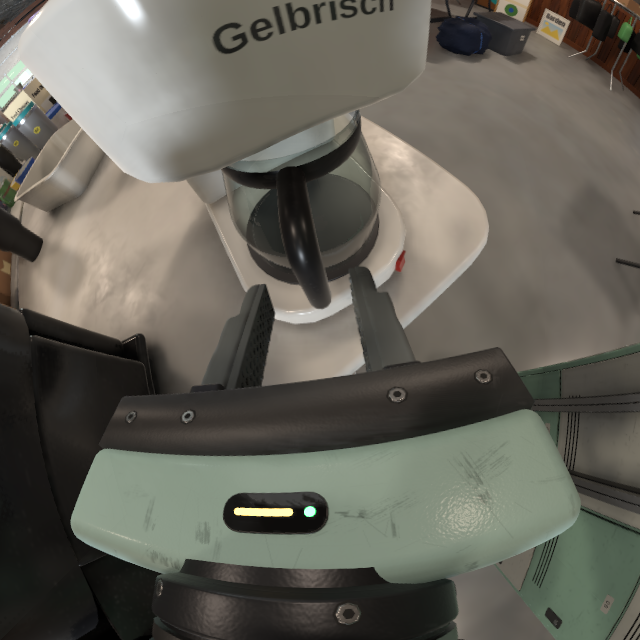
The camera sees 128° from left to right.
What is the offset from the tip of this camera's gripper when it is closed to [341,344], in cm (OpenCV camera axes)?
(2.6, 3.9, 12.5)

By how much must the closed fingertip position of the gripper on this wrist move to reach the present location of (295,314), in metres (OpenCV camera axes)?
(-0.017, 0.010, 0.104)

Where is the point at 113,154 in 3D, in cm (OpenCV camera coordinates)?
(-8.2, -6.6, 8.0)

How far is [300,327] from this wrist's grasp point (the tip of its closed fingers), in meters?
0.14

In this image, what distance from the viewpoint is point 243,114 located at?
74 mm

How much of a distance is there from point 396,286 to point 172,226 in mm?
307

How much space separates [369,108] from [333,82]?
1.74 meters

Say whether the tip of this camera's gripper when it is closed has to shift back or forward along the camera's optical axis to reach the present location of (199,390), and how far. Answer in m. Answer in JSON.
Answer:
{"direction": "back", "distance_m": 0.068}

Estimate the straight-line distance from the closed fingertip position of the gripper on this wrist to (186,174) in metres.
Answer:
0.09

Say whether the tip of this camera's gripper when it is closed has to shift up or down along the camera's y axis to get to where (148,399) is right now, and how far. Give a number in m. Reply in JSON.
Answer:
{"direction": "down", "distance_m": 0.038}

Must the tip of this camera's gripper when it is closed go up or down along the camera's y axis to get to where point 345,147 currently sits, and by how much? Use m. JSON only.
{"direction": "up", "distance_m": 0.084}

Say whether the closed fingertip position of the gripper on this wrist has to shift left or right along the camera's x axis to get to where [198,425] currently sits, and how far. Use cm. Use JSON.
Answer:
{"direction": "left", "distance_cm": 2.4}

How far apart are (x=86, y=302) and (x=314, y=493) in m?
0.48

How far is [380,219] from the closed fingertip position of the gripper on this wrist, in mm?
156

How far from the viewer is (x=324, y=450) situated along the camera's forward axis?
0.172 ft

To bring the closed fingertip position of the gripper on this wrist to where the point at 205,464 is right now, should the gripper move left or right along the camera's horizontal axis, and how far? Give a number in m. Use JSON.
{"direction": "left", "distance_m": 0.019}

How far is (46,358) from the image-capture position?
0.15m

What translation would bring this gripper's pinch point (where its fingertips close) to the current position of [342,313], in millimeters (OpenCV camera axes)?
(28, 9, 133)

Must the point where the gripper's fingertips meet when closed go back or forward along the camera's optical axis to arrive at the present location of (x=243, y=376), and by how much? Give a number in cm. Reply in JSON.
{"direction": "back", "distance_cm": 5.5}

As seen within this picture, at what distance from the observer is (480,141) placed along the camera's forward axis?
3.920 feet
